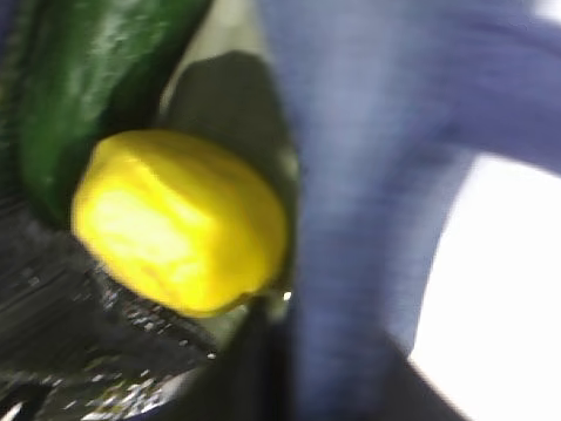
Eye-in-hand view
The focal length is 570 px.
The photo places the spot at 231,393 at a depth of 8.2 centimetres.
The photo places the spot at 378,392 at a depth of 8.1 centimetres.
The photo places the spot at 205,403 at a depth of 8.0 centimetres.
